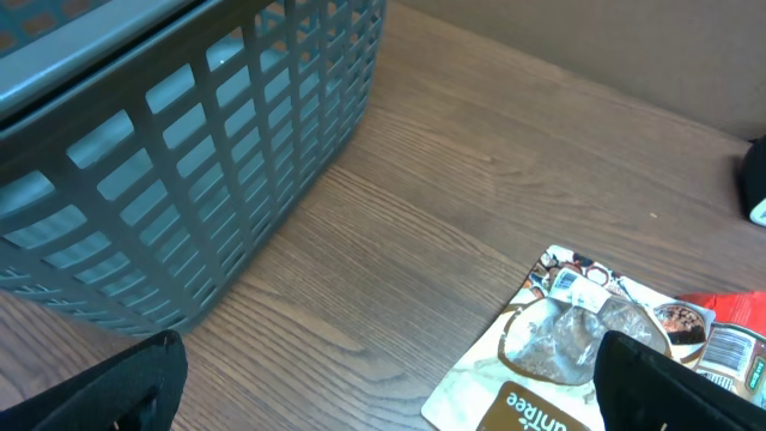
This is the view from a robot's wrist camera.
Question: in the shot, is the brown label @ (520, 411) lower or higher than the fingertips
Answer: Lower.

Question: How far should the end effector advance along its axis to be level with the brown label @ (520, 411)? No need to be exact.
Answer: Approx. 5 in.

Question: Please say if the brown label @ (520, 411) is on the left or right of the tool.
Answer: Right.

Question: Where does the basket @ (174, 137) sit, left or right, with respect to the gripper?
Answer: Left.

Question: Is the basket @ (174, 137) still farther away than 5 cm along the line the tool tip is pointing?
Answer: Yep.

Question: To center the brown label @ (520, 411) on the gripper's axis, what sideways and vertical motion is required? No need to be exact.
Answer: 4 in right and 8 in down.

